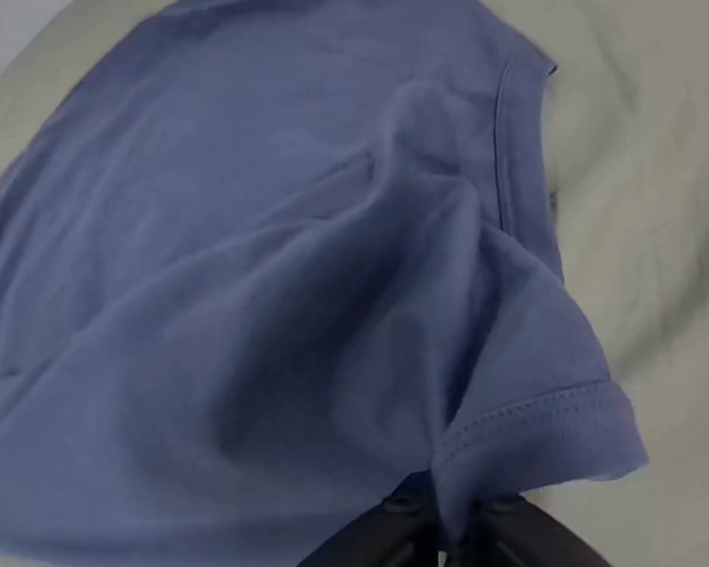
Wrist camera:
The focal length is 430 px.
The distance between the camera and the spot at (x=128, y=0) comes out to 46.0 centimetres.
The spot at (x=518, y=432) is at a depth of 9.8 centimetres.
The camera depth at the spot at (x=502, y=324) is 12.1 centimetres.
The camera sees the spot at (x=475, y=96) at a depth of 16.8 centimetres.
